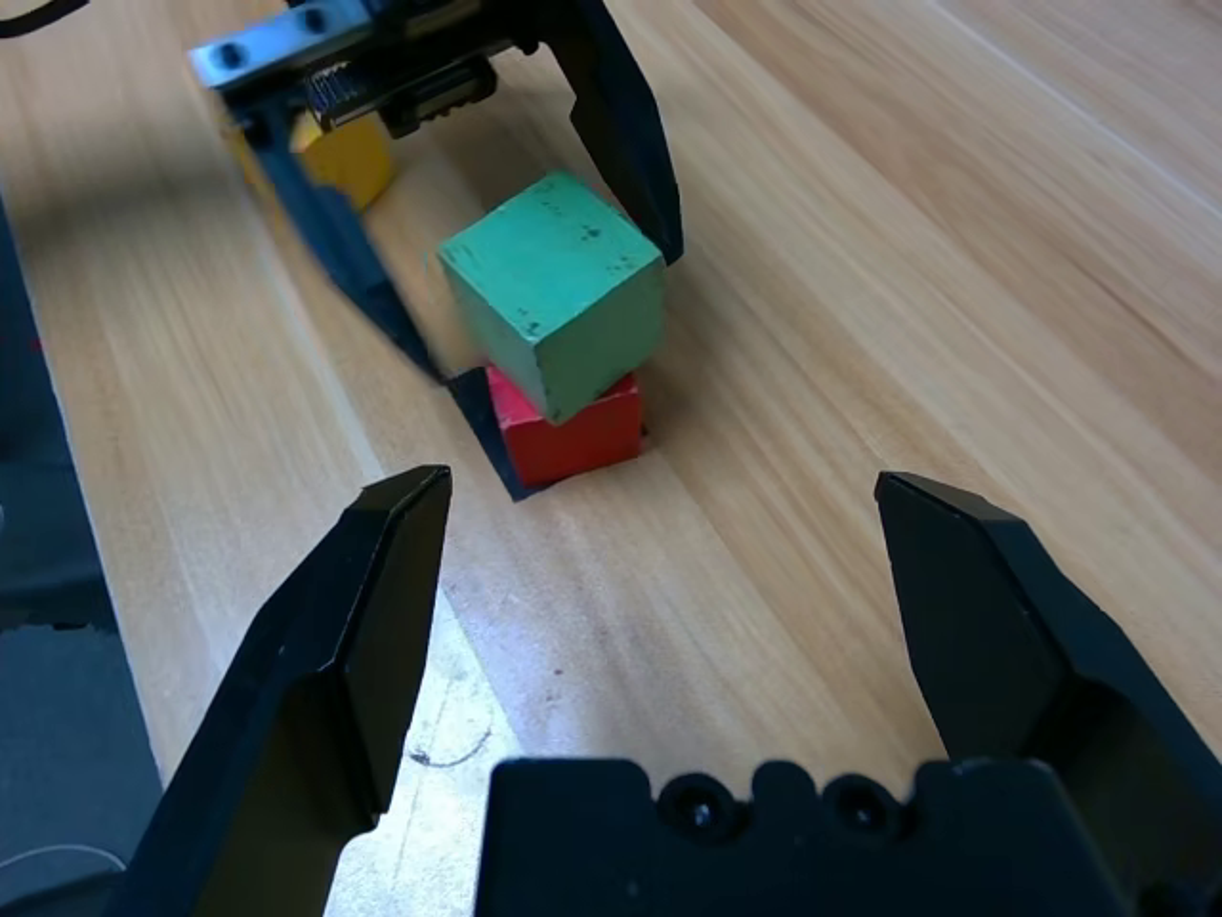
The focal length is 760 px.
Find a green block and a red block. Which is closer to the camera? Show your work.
Green block: pixel (554, 276), depth ≈ 18.7 cm
Red block: pixel (600, 438), depth ≈ 22.7 cm
Depths: 18.7 < 22.7
Closer to the camera: green block
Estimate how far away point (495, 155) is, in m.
0.313
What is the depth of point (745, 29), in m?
0.345
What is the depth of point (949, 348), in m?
0.257
